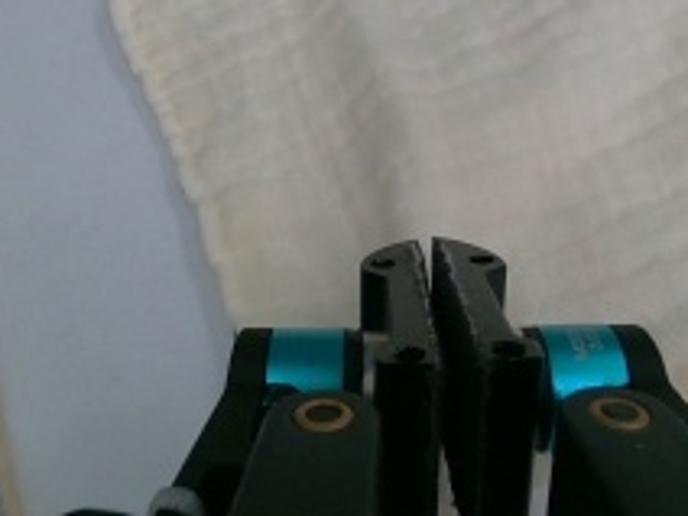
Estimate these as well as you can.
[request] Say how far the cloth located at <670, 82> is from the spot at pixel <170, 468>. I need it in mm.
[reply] About 118 millimetres.
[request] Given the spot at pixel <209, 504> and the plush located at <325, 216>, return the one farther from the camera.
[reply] Not in view.
